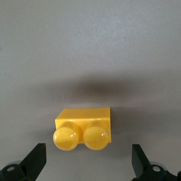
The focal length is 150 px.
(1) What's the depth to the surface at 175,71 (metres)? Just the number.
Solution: 0.174
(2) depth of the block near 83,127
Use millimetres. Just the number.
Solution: 159
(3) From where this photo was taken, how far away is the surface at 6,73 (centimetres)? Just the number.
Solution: 19.7
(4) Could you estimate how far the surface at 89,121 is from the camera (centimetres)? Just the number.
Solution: 15.7
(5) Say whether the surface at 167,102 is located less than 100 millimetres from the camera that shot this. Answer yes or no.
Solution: no
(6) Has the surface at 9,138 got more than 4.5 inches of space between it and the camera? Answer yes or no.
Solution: yes
